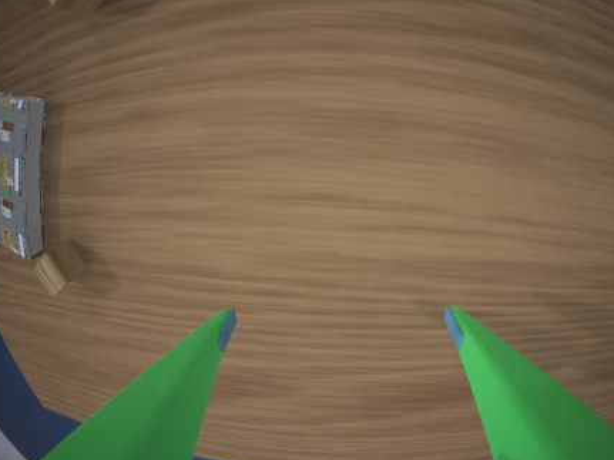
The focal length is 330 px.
(1) Measure the straight-line distance from the spot at pixel x=284, y=108 to the book at x=6, y=165.
Solution: 212 millimeters.
(2) depth of the spot at pixel x=284, y=108
Solution: 160 millimeters.
(3) Who's closer to the camera, the spot at pixel x=204, y=16 or the block at x=60, y=267?
Solution: The spot at pixel x=204, y=16.
(4) Need depth of the book at x=6, y=165 from the camera.
Solution: 167 millimeters.
(5) What depth does the camera see the spot at pixel x=148, y=151 at?
Solution: 175 millimeters.
(6) Check whether the distance from the camera to the spot at pixel x=419, y=416 is below 300 millimeters.
Solution: Yes.
(7) If I drew a straight line from the block at x=60, y=267 to the spot at pixel x=148, y=151, how long would it be?
Solution: 107 millimeters.
